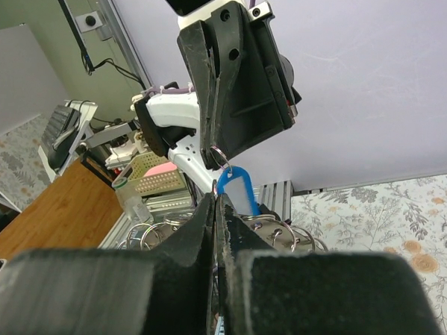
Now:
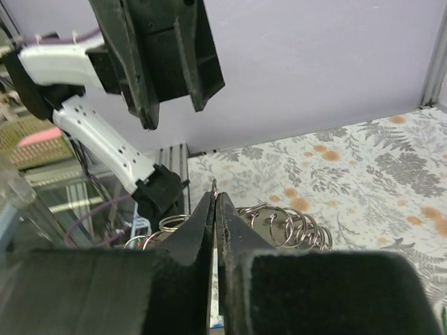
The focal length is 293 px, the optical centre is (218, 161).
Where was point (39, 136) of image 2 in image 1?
[160, 169]
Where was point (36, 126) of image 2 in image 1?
[159, 159]
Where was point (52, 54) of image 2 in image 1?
[170, 103]
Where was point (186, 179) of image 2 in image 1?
[288, 218]
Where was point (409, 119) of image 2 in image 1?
out of view
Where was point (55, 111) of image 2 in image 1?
[170, 149]
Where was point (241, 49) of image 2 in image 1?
[351, 84]
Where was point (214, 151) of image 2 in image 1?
[320, 190]
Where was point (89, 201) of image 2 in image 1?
hidden
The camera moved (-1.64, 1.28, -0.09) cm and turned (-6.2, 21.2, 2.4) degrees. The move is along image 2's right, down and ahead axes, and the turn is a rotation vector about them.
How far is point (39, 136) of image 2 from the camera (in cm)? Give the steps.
Match in image 1: (160, 169)
Lens distortion: small
Without the rotation = (160, 169) rotated by (6.2, -21.2, -2.4) degrees = (31, 141)
Disparity in x = 31 - 39 = -8 px, too small to triangulate
Depth ≈ 93.4 cm
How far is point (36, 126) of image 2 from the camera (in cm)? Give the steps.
Match in image 1: (159, 159)
Lens distortion: small
Without the rotation = (159, 159) rotated by (6.2, -21.2, -2.4) degrees = (29, 129)
Disparity in x = 29 - 36 = -7 px, too small to triangulate
Depth ≈ 109.0 cm
